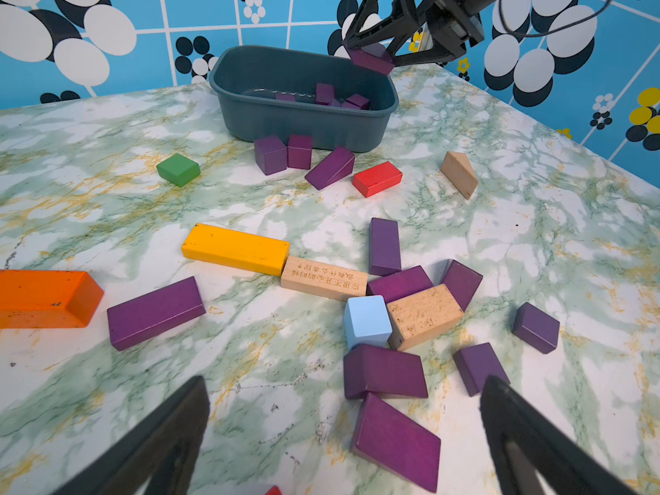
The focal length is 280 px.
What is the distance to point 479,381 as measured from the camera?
0.696 feet

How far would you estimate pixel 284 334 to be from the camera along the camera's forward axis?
0.757 ft

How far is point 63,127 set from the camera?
1.142 ft

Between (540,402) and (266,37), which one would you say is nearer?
(540,402)

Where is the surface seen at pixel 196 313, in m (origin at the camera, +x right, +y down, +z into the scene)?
(-0.104, 0.048, 0.225)

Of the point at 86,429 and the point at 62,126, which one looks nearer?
the point at 86,429

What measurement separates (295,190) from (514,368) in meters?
0.273

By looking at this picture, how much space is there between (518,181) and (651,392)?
26.7cm

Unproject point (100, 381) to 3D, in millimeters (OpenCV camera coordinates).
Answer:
(-154, 84, 199)

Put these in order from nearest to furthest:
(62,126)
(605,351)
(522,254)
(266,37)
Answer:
(605,351) < (522,254) < (62,126) < (266,37)

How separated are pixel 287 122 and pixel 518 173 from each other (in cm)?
35.2

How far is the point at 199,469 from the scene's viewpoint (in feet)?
0.582

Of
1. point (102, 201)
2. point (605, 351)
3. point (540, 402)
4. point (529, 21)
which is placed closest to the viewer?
point (540, 402)

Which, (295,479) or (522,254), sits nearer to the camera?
(295,479)

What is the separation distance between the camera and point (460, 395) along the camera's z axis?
218 mm

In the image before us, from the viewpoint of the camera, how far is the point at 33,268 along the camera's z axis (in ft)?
0.786

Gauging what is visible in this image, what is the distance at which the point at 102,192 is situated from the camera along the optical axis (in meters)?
0.296

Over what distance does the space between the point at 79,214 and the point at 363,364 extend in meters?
0.297

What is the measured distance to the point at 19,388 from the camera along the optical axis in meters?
0.192

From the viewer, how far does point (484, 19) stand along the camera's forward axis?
1.994 ft

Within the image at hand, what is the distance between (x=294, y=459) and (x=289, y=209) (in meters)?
0.214

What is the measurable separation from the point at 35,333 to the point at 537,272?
450 mm

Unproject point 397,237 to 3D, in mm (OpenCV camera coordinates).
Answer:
(71, -11, 291)
